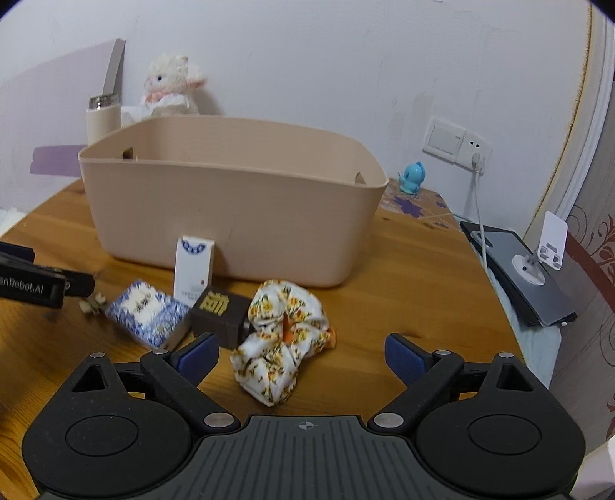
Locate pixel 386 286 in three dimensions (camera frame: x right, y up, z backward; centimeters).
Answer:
(9.2, -1.7, -31.6)

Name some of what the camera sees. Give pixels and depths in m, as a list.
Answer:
- blue-white packet [148, 312]: 0.201 m
- dark tablet [541, 299]: 0.434 m
- upright white box [193, 265]: 0.222 m
- blue figurine [413, 178]: 0.547 m
- dark brown box [218, 314]: 0.204 m
- floral scrunchie [284, 339]: 0.205 m

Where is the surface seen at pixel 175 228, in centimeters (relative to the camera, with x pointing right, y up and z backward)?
(-11.1, 3.7, -22.7)

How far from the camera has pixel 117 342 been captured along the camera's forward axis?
195 mm

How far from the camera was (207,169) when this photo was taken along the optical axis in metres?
0.191

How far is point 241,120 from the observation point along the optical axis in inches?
13.76

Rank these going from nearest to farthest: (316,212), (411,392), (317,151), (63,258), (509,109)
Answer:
1. (411,392)
2. (316,212)
3. (63,258)
4. (317,151)
5. (509,109)

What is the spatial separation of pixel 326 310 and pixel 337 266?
0.142 ft

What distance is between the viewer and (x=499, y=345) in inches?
10.65

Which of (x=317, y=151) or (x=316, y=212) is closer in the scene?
(x=316, y=212)

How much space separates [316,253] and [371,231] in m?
0.184

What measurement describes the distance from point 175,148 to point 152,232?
0.660ft

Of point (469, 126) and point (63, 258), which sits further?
point (469, 126)

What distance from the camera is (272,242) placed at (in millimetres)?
240

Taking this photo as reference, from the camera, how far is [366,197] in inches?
8.48

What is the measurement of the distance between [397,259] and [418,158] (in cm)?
36.7

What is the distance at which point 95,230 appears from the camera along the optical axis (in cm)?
29.9

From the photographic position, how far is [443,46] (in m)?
0.418
